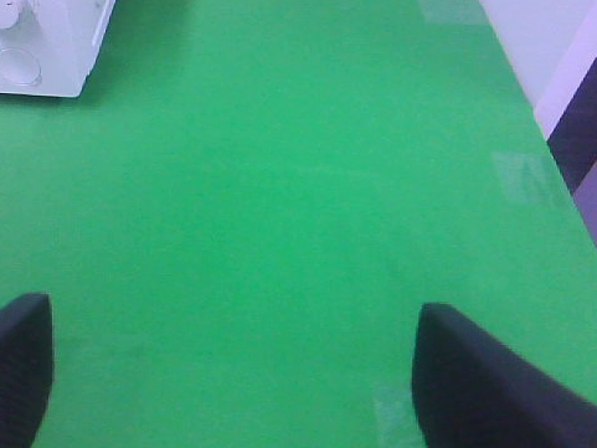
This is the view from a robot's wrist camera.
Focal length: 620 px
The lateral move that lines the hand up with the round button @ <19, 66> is 16.5 cm left.
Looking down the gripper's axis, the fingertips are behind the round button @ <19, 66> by 38.9 cm.
